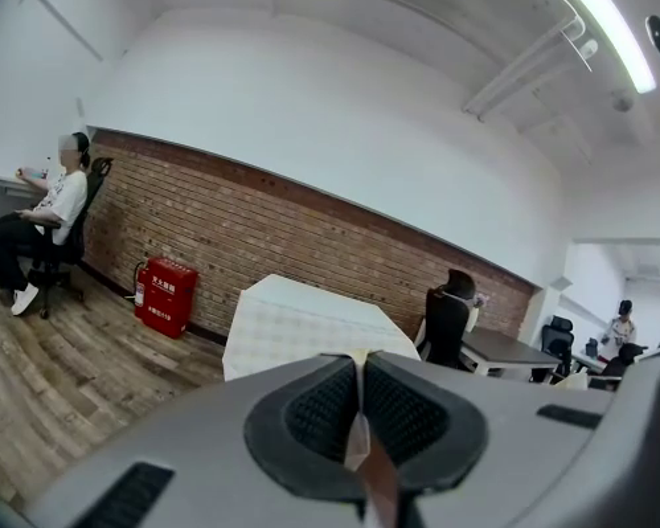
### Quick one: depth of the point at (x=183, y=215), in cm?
147.8 cm

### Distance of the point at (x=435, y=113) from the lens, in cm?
138.4 cm

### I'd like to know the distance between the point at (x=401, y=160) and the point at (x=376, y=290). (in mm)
1100 mm

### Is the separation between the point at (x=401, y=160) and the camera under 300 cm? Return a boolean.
true

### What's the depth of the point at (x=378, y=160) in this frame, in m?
1.405 m

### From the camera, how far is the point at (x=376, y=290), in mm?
1650 mm

